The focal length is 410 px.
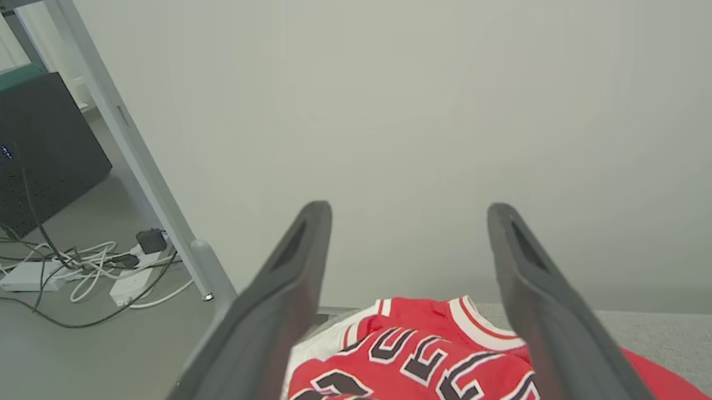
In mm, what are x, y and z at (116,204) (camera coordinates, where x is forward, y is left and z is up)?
(2023, 1060, -15)

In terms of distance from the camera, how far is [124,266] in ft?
5.308

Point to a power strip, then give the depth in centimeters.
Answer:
(133, 285), 150.9 centimeters

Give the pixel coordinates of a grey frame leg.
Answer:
[128, 150]

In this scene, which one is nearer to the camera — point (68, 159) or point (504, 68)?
point (504, 68)

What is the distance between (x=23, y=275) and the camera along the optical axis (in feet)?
5.749

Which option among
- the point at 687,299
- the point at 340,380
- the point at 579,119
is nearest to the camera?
the point at 340,380

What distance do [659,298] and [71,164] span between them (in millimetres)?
2172

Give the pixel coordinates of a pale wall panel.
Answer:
(472, 66)

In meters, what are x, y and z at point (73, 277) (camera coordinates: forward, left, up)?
(1.657, 1.014, -0.281)

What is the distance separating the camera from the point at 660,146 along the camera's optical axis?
1.496 ft

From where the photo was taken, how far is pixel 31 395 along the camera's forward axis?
4.062ft

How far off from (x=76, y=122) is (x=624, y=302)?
6.964 feet

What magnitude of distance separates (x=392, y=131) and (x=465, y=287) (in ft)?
0.999

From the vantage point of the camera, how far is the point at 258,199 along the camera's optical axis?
0.765 metres

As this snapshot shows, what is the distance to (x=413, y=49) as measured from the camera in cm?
51.0

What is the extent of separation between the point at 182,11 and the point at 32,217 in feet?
5.419

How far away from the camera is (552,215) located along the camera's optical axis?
0.562 m

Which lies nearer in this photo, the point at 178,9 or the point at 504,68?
the point at 504,68

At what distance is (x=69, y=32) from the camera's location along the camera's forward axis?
0.701m

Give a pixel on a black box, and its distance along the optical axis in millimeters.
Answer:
(10, 150), 1644 millimeters
